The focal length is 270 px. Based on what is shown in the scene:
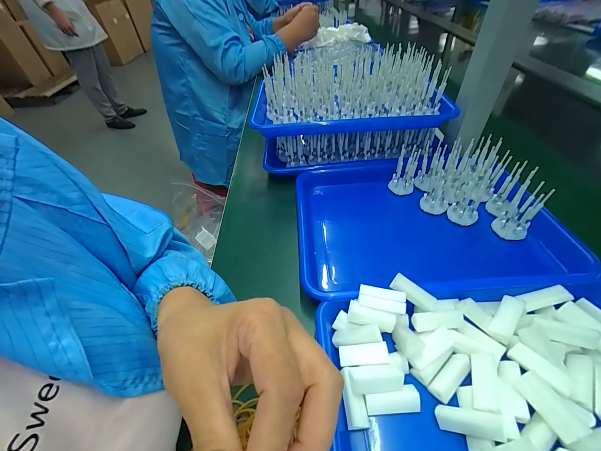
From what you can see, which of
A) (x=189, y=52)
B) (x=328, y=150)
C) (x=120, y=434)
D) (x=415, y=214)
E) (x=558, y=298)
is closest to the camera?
(x=120, y=434)

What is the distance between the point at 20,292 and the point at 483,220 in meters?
0.469

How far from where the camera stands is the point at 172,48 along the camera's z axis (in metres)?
0.989

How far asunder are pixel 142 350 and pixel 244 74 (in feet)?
3.201

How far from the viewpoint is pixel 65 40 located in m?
1.844

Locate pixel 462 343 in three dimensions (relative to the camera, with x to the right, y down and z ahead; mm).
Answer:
(155, 113, 256)

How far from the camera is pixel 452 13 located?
83.90 inches

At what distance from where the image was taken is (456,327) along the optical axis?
10.40 inches

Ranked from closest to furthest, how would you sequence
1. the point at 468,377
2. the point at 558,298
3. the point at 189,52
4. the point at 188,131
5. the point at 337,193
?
the point at 468,377 < the point at 558,298 < the point at 337,193 < the point at 189,52 < the point at 188,131

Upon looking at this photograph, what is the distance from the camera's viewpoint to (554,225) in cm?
32.6

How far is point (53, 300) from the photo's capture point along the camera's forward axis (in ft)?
0.471

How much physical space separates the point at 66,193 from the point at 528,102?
41.69 inches

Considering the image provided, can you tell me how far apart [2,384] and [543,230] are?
1.631ft

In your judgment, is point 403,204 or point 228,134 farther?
point 228,134

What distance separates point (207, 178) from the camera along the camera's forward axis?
1.295m

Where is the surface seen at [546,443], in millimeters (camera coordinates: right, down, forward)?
(189, 167, 206)

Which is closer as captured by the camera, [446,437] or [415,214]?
[446,437]

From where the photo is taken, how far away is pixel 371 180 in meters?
0.461

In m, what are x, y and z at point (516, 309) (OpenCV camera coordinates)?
(0.210, 0.082, 0.262)

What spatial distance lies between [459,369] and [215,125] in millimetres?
1130

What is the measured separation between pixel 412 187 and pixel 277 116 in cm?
25.5

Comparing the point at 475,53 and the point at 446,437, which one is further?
the point at 475,53

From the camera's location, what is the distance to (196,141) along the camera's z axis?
3.906 ft
